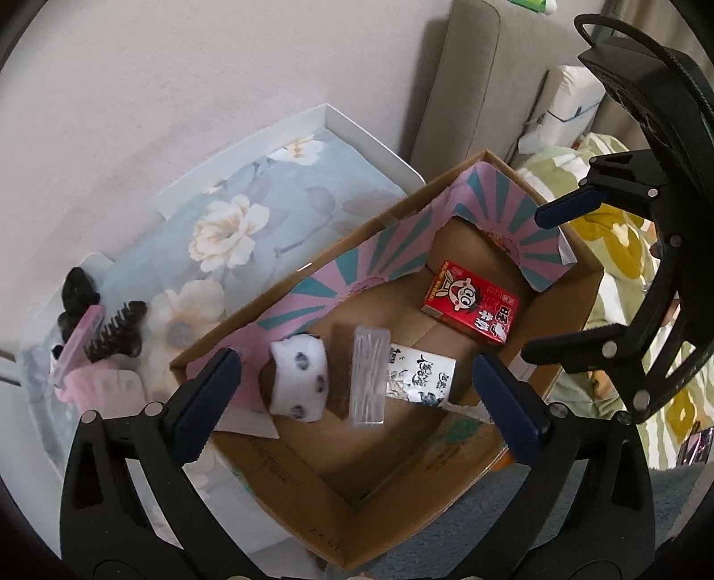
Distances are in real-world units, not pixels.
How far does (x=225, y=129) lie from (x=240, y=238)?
6.04 inches

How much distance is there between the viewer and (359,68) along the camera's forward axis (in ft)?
1.08

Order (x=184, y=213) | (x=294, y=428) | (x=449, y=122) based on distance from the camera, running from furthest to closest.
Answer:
(x=449, y=122)
(x=184, y=213)
(x=294, y=428)

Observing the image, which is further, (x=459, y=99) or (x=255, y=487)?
(x=459, y=99)

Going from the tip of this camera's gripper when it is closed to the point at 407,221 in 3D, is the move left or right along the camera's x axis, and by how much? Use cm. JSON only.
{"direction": "right", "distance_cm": 4.6}

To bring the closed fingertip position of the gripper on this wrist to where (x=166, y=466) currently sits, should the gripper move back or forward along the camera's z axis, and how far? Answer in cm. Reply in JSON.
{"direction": "back", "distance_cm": 8.7}

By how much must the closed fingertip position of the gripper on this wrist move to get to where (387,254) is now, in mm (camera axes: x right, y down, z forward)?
(30, -64, 117)

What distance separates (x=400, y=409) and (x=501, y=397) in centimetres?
17.4

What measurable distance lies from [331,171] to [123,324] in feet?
1.08

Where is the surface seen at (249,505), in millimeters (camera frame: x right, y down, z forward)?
(-104, 216, 192)

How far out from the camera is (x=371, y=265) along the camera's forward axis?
0.810ft

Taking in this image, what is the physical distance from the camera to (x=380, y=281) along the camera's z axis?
10.83 inches

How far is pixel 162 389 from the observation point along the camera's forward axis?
0.22 metres

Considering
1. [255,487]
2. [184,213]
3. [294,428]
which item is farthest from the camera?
[184,213]

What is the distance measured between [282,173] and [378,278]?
202mm

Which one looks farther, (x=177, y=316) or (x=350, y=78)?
(x=350, y=78)

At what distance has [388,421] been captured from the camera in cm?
23.3

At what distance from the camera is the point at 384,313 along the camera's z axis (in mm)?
273

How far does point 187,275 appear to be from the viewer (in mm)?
270

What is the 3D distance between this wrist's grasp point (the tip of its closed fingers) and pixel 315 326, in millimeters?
138

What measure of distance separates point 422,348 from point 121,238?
0.41m

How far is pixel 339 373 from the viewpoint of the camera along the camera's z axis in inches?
9.78

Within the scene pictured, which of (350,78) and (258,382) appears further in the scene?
(350,78)

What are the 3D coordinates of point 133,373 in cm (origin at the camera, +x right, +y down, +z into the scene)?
(-24.9, 9.7, 22.3)

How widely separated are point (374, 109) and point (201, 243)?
14.84 inches

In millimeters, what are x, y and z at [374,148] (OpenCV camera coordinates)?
(25, -185, 334)

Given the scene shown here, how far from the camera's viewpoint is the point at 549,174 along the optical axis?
0.46 m
